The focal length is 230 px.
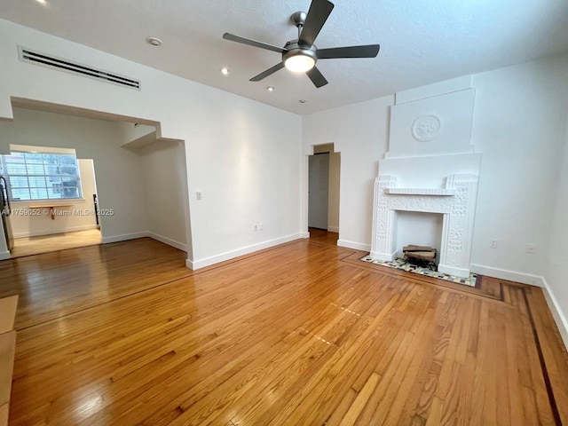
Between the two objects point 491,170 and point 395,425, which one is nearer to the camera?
point 395,425

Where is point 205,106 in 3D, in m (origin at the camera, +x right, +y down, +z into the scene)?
(-1.22, -1.66, 3.50)

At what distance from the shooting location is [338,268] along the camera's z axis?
359cm

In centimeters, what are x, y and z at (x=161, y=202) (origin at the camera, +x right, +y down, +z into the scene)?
(-289, -24, 534)

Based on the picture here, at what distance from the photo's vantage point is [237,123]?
3.96m

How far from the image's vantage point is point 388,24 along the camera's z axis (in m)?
2.12

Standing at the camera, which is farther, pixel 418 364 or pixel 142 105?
pixel 142 105

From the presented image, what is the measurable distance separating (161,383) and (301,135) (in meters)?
4.89

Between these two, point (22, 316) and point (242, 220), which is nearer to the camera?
point (22, 316)

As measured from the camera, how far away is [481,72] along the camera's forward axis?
304 cm

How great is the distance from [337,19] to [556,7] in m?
1.81

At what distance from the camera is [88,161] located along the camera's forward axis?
6992mm

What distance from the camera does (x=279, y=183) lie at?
4.87 metres

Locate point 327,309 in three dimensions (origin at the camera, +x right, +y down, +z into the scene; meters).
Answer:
(0.47, 1.05, 2.46)

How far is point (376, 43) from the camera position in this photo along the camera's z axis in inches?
94.7

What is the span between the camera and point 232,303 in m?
2.61

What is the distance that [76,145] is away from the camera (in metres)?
4.97

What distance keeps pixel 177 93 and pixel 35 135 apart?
3842 millimetres

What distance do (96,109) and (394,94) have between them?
13.9 feet

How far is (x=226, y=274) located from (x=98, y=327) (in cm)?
154

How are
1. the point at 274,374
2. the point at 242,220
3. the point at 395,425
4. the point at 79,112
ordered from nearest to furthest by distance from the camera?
the point at 395,425 → the point at 274,374 → the point at 79,112 → the point at 242,220

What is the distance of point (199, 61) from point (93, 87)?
1208 mm

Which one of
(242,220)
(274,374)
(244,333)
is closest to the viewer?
(274,374)
